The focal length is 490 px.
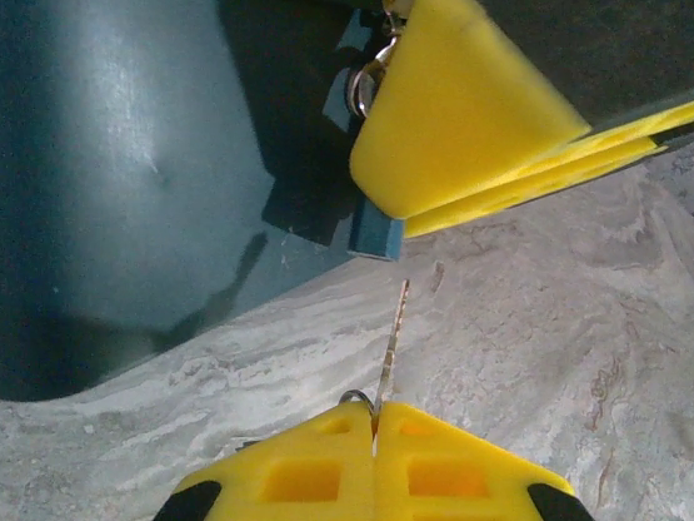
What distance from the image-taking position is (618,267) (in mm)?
396

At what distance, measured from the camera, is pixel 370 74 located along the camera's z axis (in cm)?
8.4

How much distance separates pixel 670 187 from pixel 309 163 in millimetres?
673

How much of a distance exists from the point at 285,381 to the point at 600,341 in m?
0.231

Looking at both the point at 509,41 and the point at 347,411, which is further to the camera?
the point at 347,411

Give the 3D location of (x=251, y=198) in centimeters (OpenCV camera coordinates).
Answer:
(-1.7, -1.1, 9.0)

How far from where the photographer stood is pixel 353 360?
20.9 centimetres

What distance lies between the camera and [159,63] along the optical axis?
0.070 metres

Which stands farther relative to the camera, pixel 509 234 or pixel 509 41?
pixel 509 234

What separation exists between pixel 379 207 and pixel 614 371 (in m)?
0.284

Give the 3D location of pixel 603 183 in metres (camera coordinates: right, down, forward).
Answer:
(0.260, -0.078, 0.487)

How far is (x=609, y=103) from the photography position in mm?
62

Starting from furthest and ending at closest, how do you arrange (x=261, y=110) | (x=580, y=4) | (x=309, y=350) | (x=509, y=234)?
1. (x=509, y=234)
2. (x=309, y=350)
3. (x=261, y=110)
4. (x=580, y=4)

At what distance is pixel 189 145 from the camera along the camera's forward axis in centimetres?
7.8

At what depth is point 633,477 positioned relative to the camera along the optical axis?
0.259 metres

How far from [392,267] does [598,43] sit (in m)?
0.196

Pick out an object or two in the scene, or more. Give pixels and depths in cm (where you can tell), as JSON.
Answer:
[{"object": "thin key", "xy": [394, 337]}, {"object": "dark blue box", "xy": [124, 160], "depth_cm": 7.4}, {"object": "small blue padlock", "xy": [372, 229], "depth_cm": 9.1}]

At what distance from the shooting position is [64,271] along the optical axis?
0.075 metres
